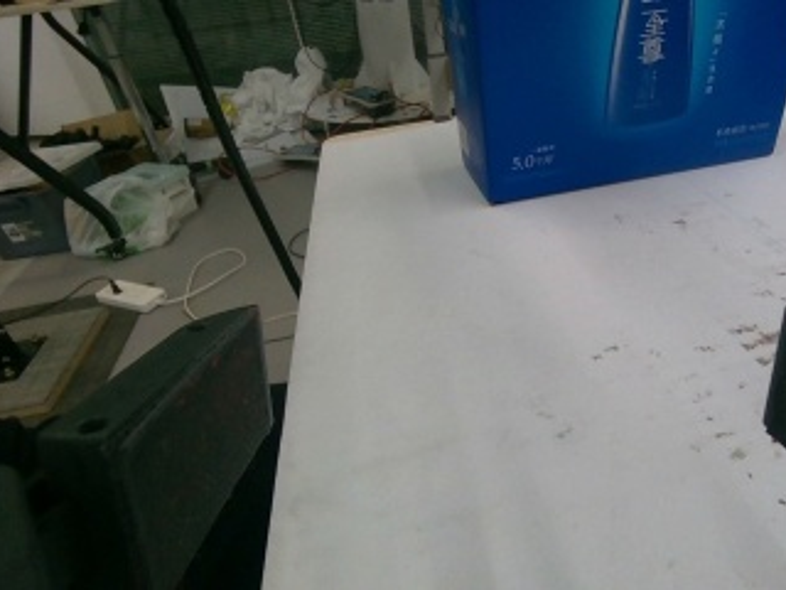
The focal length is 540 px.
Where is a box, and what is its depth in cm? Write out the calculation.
Pixel: (617, 92)
Edge pixels: (458, 102), (784, 102)
Size in the image = 784 - 458 = 326 px
Physical size ≈ 25.5 cm
Depth = focal length * physical size / size in the image = 540 * 25.5 / 326 = 42.2 cm
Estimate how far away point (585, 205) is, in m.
0.400
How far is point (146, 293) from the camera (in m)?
1.658
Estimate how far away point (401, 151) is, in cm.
54.3
